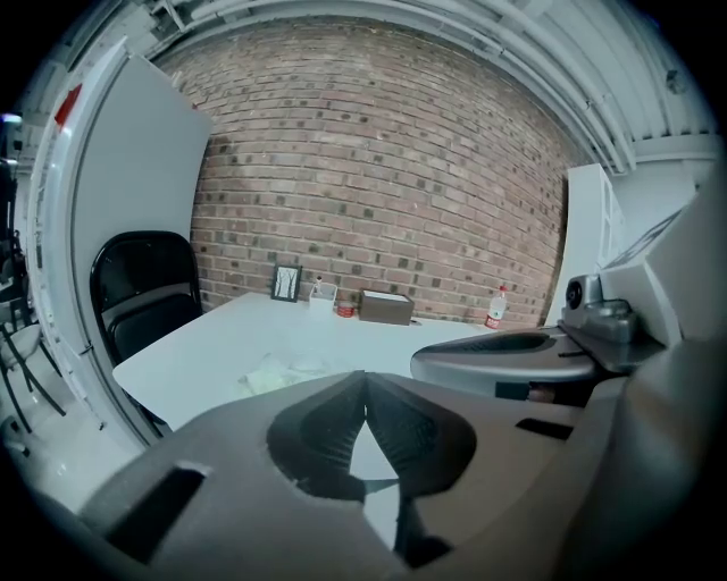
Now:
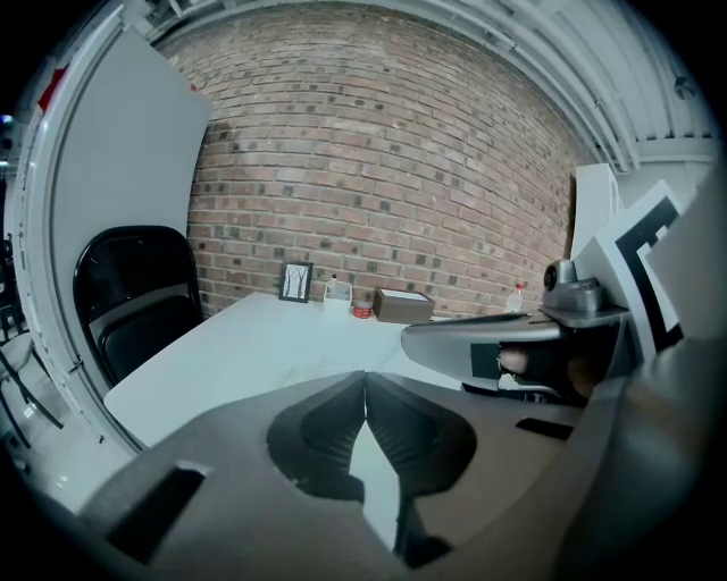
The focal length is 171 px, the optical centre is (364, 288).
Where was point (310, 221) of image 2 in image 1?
[300, 228]
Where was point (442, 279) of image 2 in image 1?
[425, 282]
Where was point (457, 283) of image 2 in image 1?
[440, 285]
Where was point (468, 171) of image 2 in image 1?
[451, 178]
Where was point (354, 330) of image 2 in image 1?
[338, 328]
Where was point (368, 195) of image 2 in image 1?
[353, 204]
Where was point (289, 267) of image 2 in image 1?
[280, 269]
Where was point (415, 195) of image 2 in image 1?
[397, 202]
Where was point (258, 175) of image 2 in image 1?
[254, 186]
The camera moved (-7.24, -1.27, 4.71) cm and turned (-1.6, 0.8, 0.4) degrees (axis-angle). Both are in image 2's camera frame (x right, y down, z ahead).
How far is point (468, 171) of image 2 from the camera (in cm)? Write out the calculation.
Match in image 1: (451, 178)
Lens distortion: too large to triangulate
Depth ≈ 58.6 cm
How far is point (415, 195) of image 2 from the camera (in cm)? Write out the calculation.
Match in image 1: (397, 202)
Lens distortion: too large to triangulate
Depth ≈ 59.8 cm
